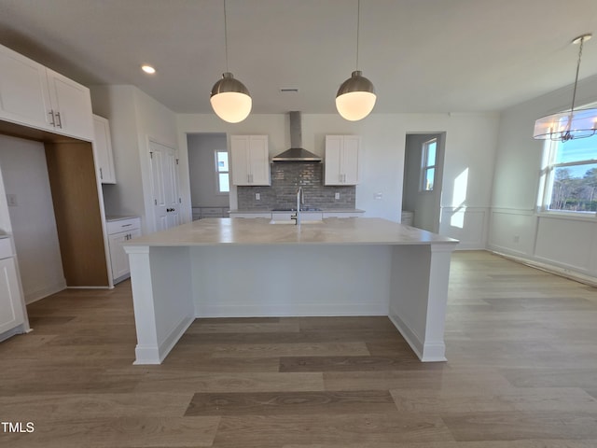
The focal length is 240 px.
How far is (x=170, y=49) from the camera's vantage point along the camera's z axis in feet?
8.02

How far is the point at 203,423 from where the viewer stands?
122 centimetres

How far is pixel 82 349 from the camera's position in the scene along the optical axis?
5.94ft

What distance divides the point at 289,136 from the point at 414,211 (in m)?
3.66

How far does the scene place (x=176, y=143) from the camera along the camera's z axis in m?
4.55

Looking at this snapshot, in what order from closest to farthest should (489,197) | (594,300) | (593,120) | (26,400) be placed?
1. (26,400)
2. (593,120)
3. (594,300)
4. (489,197)

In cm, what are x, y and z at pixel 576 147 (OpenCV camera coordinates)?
(396, -108, 336)

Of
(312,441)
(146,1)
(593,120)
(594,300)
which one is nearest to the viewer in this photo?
(312,441)

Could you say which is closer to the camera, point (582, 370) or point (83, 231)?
point (582, 370)

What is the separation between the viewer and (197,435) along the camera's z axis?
45.6 inches

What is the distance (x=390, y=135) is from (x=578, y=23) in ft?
8.72

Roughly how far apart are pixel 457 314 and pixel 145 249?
2790mm

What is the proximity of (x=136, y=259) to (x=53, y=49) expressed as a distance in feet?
8.73

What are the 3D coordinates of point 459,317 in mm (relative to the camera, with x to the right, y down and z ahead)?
(1544, 900, 2262)

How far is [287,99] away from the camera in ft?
12.5

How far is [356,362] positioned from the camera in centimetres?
166

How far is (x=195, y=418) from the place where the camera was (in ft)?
4.09

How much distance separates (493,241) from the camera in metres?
4.66

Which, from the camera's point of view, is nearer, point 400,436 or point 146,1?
point 400,436

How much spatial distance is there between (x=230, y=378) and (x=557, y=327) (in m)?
2.80

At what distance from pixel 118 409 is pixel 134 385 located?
17cm

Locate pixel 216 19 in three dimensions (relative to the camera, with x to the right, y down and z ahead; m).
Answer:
(-0.69, -1.74, 2.01)

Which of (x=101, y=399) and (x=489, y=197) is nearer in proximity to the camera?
(x=101, y=399)
